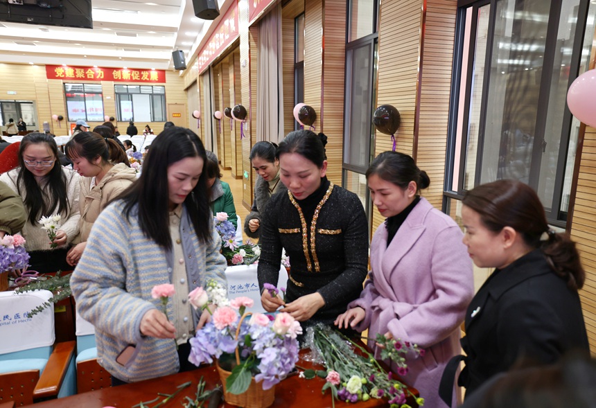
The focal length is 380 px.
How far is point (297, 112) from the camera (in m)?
5.094
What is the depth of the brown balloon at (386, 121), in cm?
329.5
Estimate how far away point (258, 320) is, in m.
0.988
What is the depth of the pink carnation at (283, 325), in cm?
96.8
